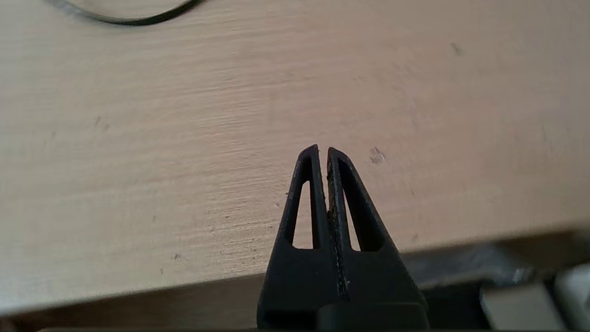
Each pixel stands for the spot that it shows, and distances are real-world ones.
A straight line from the spot at pixel column 386, row 179 to the spot at pixel column 9, row 239 would be 25.4 centimetres long.
In camera coordinates, the spot at pixel column 123, row 137 has a depth of 22.5 centimetres.
Straight-line distance, the spot at pixel column 43, row 300 to the spot at pixel column 448, row 104: 30.4 centimetres.
The depth of the spot at pixel column 43, row 300 is 18.4 centimetres.
From the spot at pixel column 277, row 72 to the spot at pixel column 123, row 137 it is 12.3 centimetres.
From where the picture was taken, the spot at pixel column 386, row 179 is about 21.7 centimetres away.
The spot at pixel column 448, row 104 sits 23.7 centimetres from the camera.
